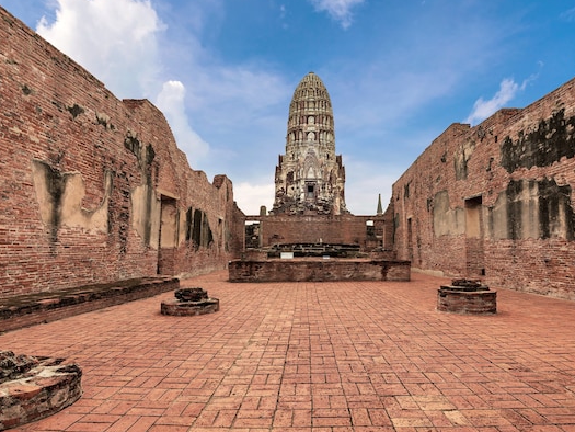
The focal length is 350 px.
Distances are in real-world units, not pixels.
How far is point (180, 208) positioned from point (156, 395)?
34.9ft

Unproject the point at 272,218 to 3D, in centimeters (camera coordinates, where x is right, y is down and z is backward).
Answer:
(-144, 24, -3226)

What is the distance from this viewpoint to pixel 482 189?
11.8m

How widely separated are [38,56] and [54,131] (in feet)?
4.44

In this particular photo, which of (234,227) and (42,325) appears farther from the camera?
(234,227)

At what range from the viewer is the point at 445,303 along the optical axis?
20.9 feet

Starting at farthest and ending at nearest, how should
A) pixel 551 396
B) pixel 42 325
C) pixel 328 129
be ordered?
pixel 328 129
pixel 42 325
pixel 551 396

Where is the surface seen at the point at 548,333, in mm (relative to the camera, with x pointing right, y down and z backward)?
(3440, 1555, -4749)

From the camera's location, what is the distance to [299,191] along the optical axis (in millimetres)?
52550

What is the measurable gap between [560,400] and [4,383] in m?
4.13

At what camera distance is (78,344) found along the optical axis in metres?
4.06

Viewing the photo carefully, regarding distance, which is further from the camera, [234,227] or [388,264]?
[234,227]

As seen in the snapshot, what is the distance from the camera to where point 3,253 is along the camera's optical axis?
5.47 meters

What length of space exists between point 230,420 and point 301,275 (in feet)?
30.2

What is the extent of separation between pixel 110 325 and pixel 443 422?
459cm

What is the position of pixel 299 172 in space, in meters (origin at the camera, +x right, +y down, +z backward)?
(1.78, -6.58, -53.18)

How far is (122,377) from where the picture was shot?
3.07m

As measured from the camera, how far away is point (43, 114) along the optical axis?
6.39m

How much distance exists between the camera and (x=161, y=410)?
8.17 feet

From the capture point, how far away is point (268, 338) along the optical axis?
14.6ft

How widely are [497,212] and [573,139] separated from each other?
10.9 ft

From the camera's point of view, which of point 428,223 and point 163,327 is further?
point 428,223

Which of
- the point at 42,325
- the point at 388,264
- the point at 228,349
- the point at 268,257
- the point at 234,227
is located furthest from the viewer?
the point at 234,227
